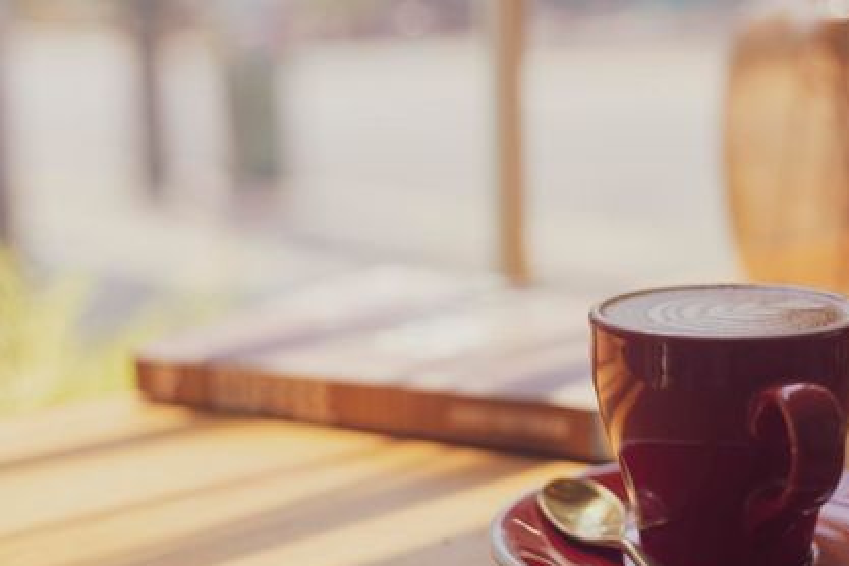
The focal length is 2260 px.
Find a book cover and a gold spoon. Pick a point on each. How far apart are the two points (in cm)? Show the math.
Book cover: at (398, 363), depth ≈ 93.9 cm
Gold spoon: at (611, 532), depth ≈ 72.1 cm
Difference across the image ≈ 9.7 cm
Depth difference = 93.9 - 72.1 = 21.8 cm
Distance = √(difference across the image² + depth difference²) = √(9.7² + 21.8²) = 23.9 cm
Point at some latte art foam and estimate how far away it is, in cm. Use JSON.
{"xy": [729, 310], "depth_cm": 70.6}
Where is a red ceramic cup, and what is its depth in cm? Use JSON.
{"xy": [729, 430], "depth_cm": 66.6}
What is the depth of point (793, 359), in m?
0.662
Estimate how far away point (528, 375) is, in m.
0.906
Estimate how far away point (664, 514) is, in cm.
69.0
